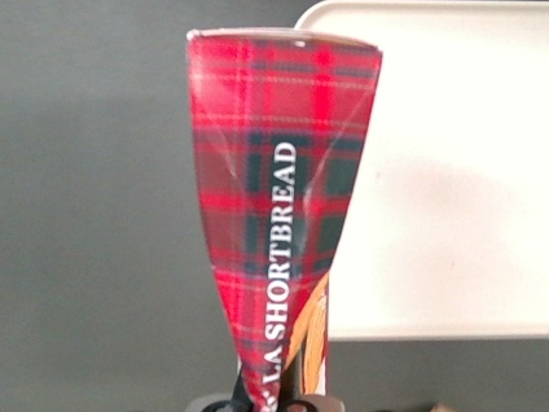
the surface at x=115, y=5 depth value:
36.6 centimetres
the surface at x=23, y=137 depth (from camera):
39.3 centimetres
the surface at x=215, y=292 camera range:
42.0 centimetres
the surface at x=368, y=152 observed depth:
38.1 centimetres
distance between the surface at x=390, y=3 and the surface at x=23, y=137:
29.1 centimetres
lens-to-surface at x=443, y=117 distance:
37.3 centimetres
